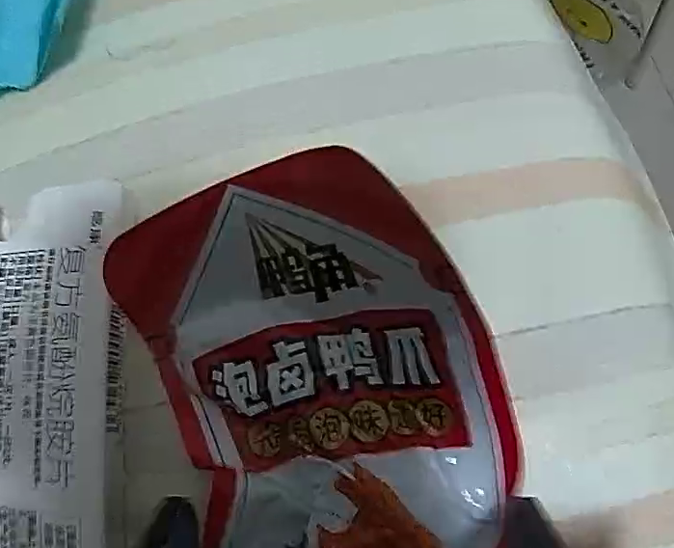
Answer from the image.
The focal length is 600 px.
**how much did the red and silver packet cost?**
i can't tell what it cost from the photo.

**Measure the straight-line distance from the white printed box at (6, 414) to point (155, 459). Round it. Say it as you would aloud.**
Four centimetres

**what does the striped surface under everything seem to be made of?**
fabric, like a bedsheet

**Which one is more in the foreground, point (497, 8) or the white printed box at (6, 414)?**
The white printed box at (6, 414)

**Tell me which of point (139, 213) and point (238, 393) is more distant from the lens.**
Point (139, 213)

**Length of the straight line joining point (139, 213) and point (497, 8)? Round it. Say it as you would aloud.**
Eleven centimetres

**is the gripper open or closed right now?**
it looks open

